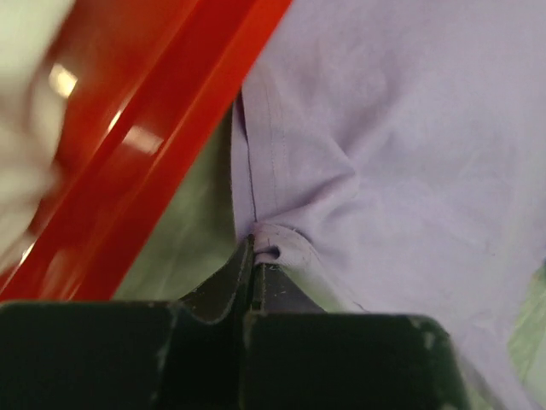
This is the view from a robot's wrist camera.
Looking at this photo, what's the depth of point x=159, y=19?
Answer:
17.3 cm
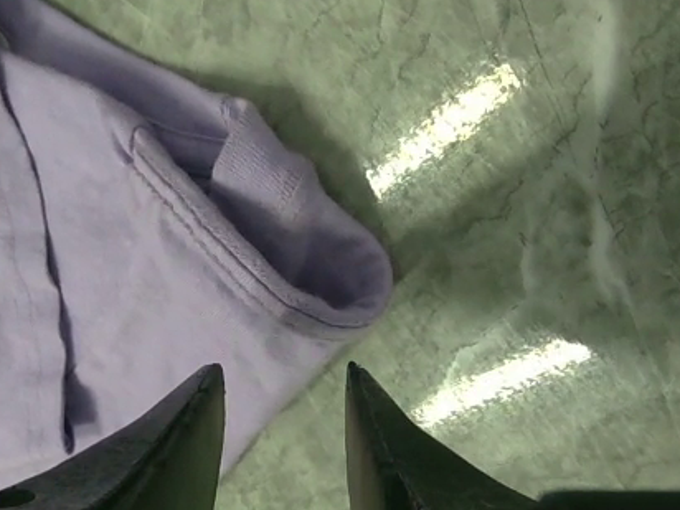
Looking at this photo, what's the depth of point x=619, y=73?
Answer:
12.2 cm
